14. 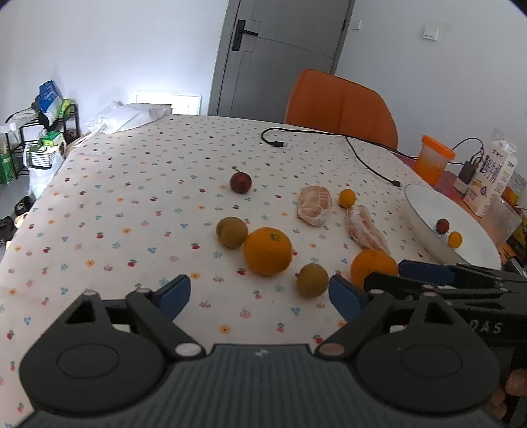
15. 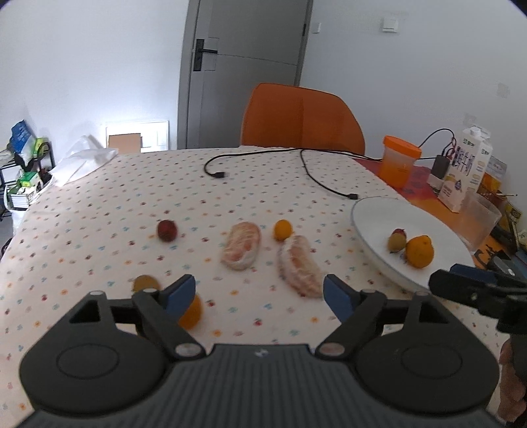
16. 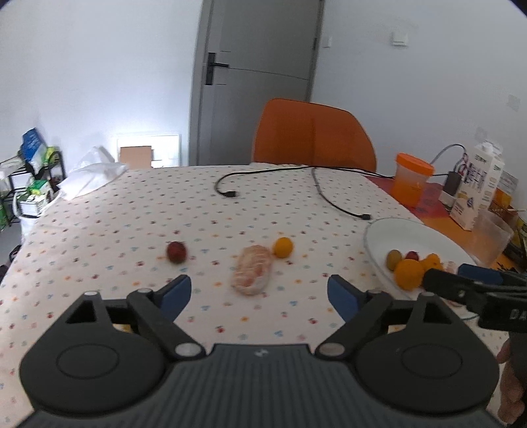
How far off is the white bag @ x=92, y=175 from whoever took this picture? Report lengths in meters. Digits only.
0.371
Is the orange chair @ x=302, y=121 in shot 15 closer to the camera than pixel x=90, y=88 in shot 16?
Yes.
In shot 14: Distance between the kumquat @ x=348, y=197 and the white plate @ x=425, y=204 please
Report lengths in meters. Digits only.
0.175
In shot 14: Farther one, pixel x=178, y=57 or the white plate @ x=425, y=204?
pixel x=178, y=57
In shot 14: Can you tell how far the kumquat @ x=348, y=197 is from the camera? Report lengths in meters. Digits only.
0.300
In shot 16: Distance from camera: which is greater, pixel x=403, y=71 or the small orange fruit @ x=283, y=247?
pixel x=403, y=71
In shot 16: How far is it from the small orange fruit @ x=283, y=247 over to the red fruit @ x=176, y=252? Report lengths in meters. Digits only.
0.125
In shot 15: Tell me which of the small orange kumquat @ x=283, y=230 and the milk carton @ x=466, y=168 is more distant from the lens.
milk carton
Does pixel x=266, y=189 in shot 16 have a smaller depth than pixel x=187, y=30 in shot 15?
Yes.
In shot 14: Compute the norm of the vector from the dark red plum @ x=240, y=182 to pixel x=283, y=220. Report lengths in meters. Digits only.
0.065
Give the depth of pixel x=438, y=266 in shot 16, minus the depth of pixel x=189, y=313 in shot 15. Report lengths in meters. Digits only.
0.071
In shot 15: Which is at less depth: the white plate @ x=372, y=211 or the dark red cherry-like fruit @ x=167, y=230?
dark red cherry-like fruit
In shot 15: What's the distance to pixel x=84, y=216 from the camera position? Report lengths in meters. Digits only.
0.278
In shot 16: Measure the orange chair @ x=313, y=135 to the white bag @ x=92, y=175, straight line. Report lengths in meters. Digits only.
0.704
